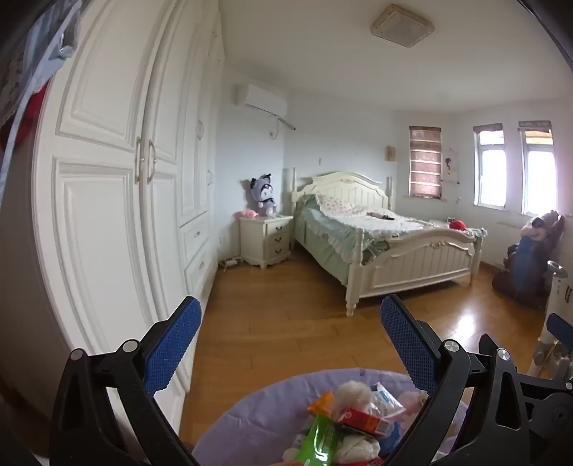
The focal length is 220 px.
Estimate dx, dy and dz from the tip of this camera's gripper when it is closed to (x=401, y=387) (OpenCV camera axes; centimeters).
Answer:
(25.4, 29.4, 23.4)

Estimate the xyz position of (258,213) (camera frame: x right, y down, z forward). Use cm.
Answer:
(-37.0, -33.6, 282.2)

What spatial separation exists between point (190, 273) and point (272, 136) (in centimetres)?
249.0

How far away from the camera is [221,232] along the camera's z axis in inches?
101.78

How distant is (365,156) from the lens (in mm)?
3487

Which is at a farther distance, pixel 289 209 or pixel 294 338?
pixel 289 209

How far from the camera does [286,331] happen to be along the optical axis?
4.690 ft

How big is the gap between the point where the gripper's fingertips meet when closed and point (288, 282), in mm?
2144

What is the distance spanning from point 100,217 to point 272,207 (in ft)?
8.250

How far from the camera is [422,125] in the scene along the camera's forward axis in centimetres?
317.6

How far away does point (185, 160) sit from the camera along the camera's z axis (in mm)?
1062

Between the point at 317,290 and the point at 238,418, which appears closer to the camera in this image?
the point at 238,418

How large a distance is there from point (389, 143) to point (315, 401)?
13.843ft

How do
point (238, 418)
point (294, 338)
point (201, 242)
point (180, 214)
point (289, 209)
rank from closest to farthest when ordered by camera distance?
point (238, 418)
point (180, 214)
point (294, 338)
point (201, 242)
point (289, 209)

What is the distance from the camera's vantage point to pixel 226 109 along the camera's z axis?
2323 mm

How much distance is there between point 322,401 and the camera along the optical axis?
34.3 cm

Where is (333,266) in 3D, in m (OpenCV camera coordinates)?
(0.408, 0.239, 1.919)

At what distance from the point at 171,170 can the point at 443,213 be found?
400.8cm

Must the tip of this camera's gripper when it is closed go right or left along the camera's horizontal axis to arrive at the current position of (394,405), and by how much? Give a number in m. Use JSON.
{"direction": "right", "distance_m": 0.213}

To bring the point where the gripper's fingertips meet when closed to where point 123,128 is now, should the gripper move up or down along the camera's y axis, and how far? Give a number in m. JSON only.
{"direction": "up", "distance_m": 0.330}

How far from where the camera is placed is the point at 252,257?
269.7cm

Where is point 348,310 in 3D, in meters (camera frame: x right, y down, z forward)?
(0.469, 0.547, 1.602)

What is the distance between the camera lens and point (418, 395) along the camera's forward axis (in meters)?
0.326

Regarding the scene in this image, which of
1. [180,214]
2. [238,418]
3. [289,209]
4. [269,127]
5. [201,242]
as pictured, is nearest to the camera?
[238,418]

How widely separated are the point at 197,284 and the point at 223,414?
43.46 inches

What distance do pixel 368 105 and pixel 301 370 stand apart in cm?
408.8

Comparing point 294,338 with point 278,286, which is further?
point 278,286
